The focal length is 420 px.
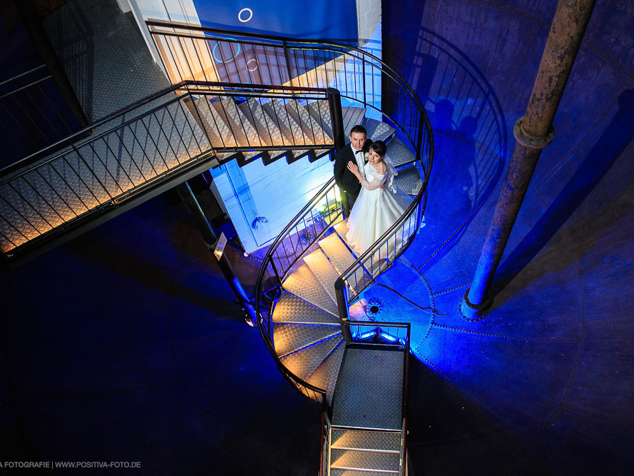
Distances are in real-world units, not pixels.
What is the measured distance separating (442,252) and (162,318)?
4454 mm

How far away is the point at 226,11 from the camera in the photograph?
20.8 feet

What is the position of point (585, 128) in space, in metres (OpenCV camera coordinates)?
(3.26, -1.34, 5.11)

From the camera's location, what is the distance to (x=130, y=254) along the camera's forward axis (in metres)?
7.19

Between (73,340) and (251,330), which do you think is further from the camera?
(251,330)

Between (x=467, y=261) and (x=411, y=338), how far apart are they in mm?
1423

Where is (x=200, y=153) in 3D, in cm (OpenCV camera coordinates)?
(-152, -110, 551)

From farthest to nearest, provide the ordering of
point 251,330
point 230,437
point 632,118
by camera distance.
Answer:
point 251,330 > point 230,437 > point 632,118

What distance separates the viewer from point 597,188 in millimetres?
5058

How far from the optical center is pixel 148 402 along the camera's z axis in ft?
19.1

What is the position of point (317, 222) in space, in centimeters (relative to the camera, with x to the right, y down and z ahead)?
(0, -34, 905)

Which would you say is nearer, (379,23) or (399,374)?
(399,374)

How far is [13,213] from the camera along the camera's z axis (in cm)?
508

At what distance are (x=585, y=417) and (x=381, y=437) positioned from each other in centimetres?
253

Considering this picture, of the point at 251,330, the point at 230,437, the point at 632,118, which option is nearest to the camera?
the point at 632,118

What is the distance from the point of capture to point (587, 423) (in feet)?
16.2

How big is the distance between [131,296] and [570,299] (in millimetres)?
6211

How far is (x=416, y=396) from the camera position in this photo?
19.6 ft

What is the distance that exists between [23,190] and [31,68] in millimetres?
2317

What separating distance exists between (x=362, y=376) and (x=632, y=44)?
17.1 feet

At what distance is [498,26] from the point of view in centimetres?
582

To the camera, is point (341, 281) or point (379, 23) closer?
point (341, 281)

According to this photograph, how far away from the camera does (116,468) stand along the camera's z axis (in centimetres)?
526
